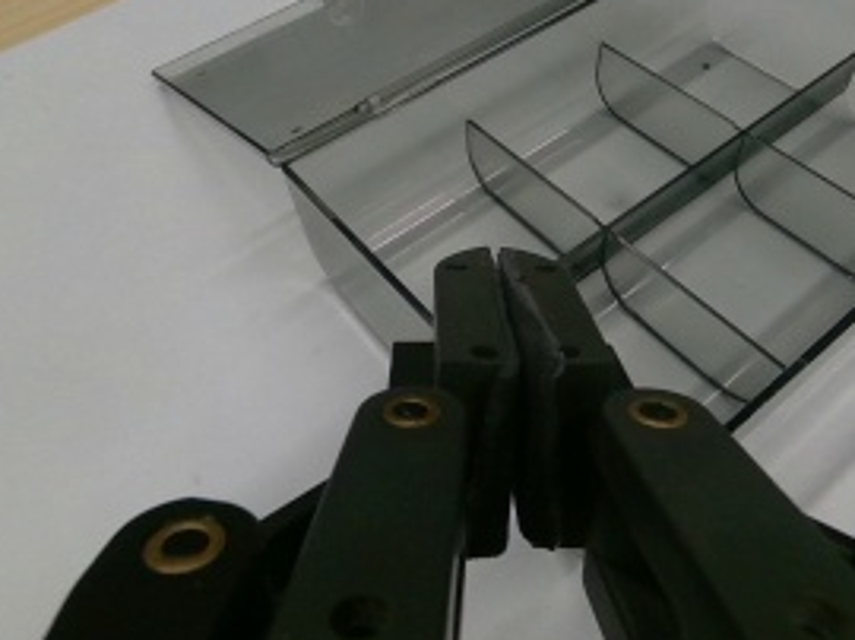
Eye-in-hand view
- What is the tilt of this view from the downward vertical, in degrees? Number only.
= 34
